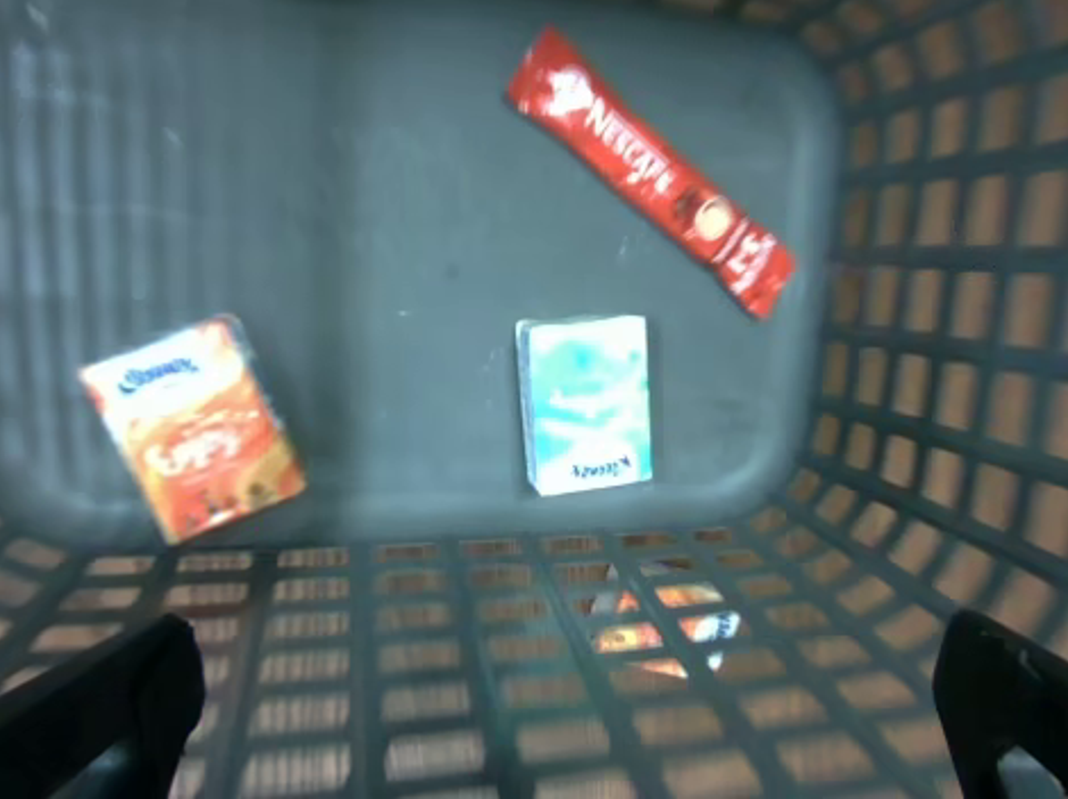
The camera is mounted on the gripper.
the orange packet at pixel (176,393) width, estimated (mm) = 54
